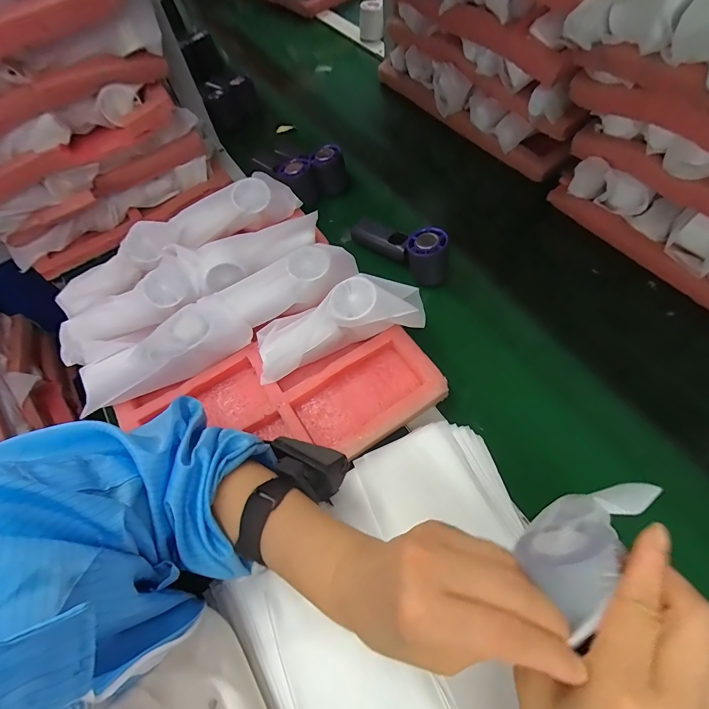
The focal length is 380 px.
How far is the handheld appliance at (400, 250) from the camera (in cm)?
53.1
